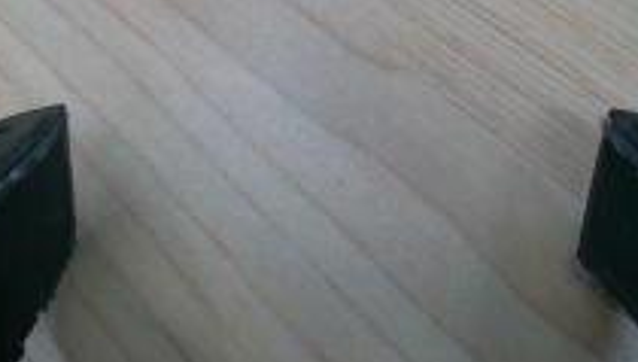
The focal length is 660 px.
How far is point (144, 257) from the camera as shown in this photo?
101 mm

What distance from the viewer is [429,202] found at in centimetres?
10.8

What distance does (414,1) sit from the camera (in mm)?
123

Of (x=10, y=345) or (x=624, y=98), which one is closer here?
(x=10, y=345)

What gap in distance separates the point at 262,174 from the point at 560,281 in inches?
1.90

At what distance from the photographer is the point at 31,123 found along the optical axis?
8.1 cm

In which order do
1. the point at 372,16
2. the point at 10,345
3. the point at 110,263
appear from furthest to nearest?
1. the point at 372,16
2. the point at 110,263
3. the point at 10,345

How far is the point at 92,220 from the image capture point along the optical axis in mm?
102

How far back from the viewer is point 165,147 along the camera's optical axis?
0.353 feet

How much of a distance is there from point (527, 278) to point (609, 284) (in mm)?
12

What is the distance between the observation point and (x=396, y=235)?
0.345 feet

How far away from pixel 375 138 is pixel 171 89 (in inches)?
1.41

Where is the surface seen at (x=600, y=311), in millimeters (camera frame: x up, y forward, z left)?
(-19, 103, -41)

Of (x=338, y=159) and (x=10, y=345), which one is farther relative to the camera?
(x=338, y=159)

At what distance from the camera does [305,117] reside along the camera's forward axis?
11.2 centimetres

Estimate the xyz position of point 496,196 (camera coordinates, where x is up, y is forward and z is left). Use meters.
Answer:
(-0.002, 0.109, -0.028)

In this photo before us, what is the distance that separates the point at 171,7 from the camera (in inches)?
4.65

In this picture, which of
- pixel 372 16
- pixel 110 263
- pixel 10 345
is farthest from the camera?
pixel 372 16

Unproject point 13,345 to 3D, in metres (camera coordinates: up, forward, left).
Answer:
(-0.018, 0.073, 0.034)

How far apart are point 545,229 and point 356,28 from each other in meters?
0.047

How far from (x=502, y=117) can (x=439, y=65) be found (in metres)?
0.014

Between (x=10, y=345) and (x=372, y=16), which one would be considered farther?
(x=372, y=16)
